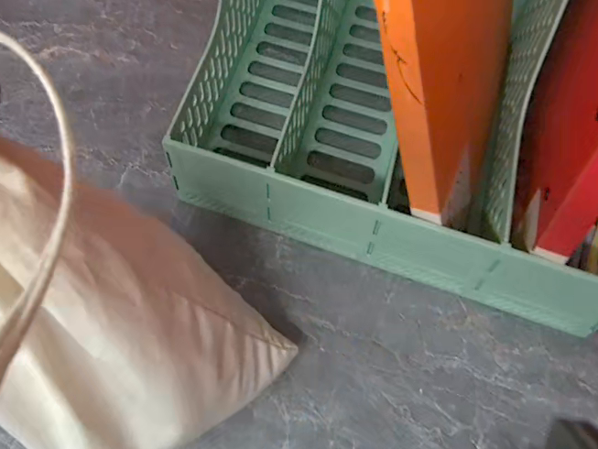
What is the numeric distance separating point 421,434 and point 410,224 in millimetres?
138

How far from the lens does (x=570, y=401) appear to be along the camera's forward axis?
474 mm

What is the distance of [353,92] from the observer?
1.846ft

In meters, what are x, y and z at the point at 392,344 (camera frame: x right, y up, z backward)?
(0.066, -0.078, -0.484)

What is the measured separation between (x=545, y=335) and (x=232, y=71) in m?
0.32

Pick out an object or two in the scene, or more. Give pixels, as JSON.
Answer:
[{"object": "cord", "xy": [68, 190]}, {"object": "green file rack", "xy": [294, 105]}]

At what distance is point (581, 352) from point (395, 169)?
0.18 metres

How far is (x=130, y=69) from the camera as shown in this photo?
1.875ft

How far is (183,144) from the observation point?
1.448ft

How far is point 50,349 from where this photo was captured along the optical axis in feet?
0.87

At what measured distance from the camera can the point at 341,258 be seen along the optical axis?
1.660 ft

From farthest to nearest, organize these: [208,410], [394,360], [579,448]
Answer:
[394,360]
[208,410]
[579,448]

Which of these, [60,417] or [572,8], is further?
[572,8]

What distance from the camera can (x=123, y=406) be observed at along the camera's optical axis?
298 millimetres

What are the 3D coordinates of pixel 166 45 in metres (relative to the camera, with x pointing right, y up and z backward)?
(-0.133, 0.166, -0.583)

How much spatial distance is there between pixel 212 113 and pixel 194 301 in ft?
0.78

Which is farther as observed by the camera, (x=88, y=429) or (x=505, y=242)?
(x=505, y=242)

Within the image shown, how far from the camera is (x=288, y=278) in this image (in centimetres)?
49.9
